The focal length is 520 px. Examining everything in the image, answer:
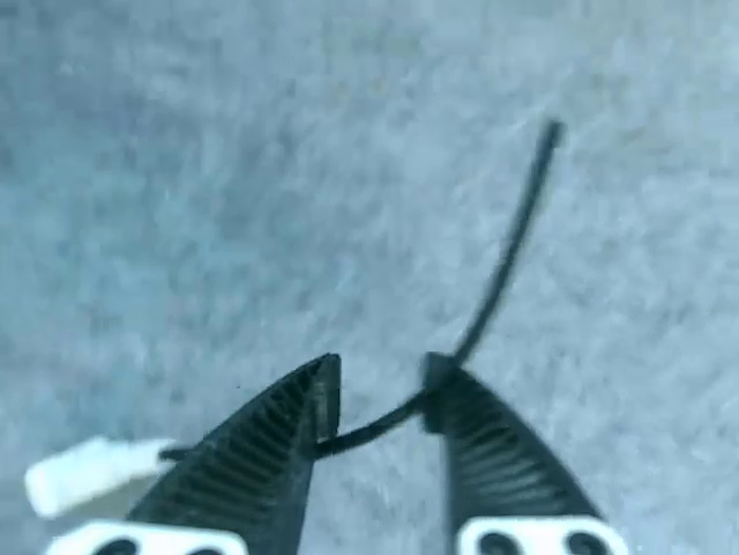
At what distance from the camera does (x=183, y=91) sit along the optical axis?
0.144 meters

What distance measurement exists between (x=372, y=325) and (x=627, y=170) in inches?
3.43

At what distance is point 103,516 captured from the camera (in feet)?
0.511

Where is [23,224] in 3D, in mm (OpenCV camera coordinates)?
(-100, -15, 145)

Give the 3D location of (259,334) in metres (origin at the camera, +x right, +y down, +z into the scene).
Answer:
(-0.036, 0.016, 0.151)

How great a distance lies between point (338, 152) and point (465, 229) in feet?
0.139

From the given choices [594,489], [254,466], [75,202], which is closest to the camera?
[254,466]

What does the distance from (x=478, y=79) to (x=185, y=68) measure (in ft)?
0.266

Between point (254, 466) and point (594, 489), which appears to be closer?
point (254, 466)

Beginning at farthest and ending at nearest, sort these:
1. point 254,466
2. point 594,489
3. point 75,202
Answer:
point 594,489
point 75,202
point 254,466

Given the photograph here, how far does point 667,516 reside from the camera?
0.167m

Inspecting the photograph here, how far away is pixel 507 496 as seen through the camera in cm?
8.5

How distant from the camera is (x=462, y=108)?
0.148 meters

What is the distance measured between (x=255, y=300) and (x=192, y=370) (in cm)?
2.8

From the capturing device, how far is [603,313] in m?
0.156

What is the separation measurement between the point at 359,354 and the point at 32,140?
108 millimetres

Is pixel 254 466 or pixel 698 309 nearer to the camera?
pixel 254 466

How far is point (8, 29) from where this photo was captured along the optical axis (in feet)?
0.458

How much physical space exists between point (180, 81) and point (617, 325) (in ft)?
0.472

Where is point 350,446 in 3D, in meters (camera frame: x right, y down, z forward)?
(-0.010, 0.050, 0.154)

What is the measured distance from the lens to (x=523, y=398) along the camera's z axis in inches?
6.26

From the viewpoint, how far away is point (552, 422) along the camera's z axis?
161mm

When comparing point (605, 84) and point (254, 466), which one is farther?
point (605, 84)
